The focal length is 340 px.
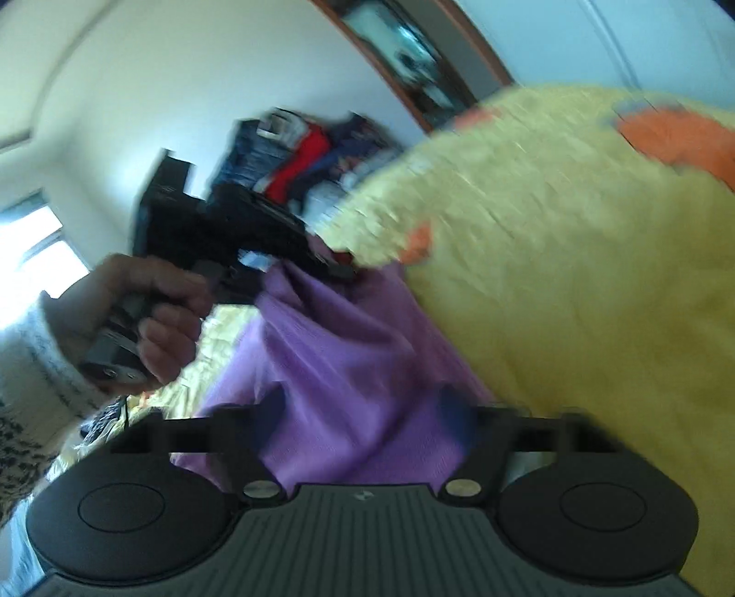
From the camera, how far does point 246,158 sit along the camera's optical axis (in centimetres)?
197.4

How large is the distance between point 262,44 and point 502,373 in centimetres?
269.4

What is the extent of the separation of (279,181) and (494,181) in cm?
189.5

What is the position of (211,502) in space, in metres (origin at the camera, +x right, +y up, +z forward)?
(-0.027, -0.034, 0.050)

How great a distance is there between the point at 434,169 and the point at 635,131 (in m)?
0.34

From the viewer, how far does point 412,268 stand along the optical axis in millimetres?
310

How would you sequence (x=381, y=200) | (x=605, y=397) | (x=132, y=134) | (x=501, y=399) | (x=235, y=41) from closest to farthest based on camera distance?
(x=605, y=397) < (x=501, y=399) < (x=381, y=200) < (x=235, y=41) < (x=132, y=134)

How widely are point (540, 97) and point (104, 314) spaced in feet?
2.05

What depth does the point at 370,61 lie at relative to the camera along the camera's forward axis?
1.95 m

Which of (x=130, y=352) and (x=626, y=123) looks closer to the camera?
(x=130, y=352)

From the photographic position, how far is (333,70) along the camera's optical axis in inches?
78.21

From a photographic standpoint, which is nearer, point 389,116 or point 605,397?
point 605,397

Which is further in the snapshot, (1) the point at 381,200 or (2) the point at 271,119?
(2) the point at 271,119

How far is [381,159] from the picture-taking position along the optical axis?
2008 mm

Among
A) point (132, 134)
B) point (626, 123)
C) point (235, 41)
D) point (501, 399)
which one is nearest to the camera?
point (501, 399)

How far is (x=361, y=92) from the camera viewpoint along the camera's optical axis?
2.07 meters

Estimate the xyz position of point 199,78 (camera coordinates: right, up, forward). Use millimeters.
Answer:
(-1267, 1764, 1956)

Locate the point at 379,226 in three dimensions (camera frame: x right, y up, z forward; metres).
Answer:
(0.020, 0.115, 0.467)

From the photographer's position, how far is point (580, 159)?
23.4 centimetres

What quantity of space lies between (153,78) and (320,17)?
141.2 cm

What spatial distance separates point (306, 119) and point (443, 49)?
2.08 m

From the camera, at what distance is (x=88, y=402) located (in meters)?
0.16

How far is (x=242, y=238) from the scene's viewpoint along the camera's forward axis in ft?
0.84
